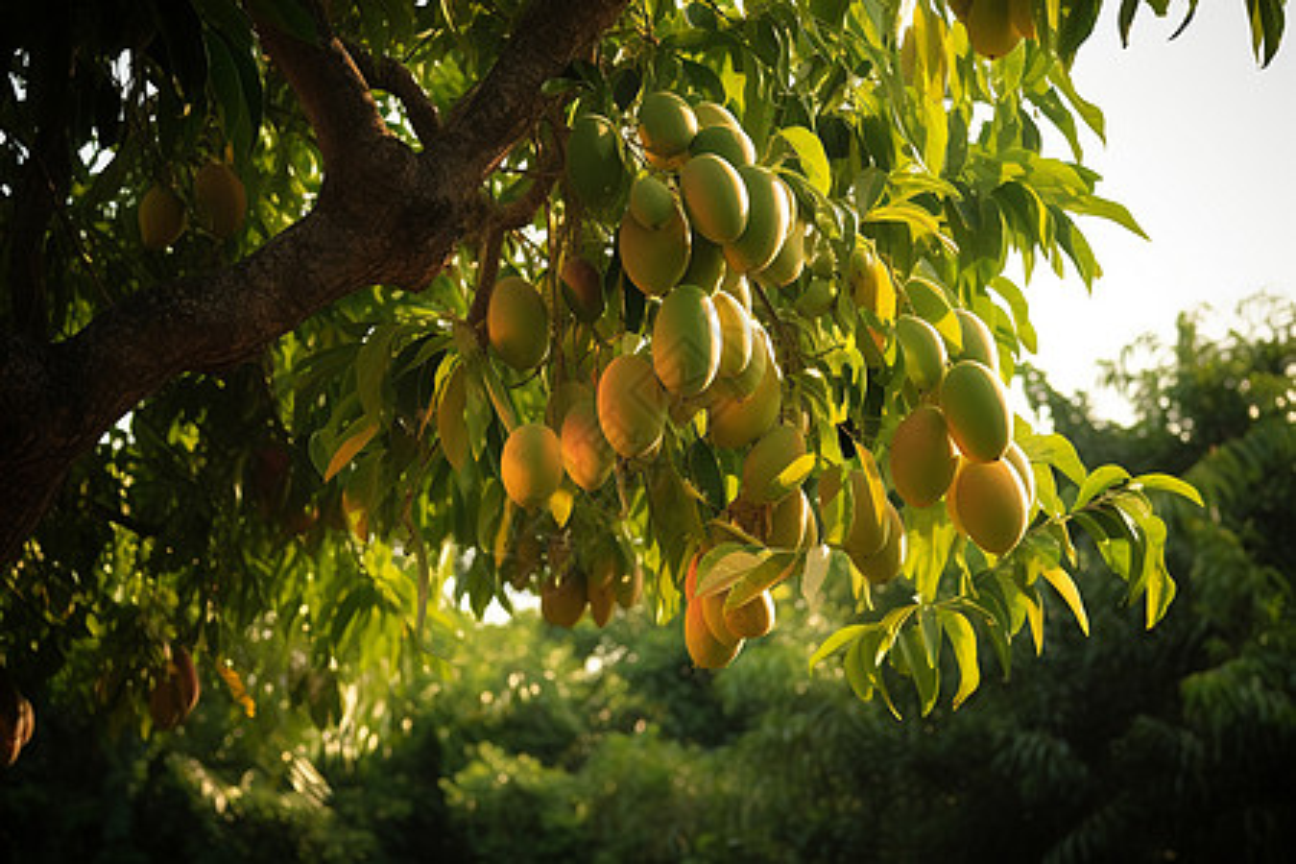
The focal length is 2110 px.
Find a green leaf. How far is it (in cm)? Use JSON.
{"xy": [963, 652], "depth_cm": 231.4}
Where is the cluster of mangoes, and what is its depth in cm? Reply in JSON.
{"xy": [960, 433], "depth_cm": 202.6}
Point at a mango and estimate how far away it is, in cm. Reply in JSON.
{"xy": [686, 341], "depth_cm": 191.9}
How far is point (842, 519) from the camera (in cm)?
213.3
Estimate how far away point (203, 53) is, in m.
1.869
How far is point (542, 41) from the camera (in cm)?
235.3
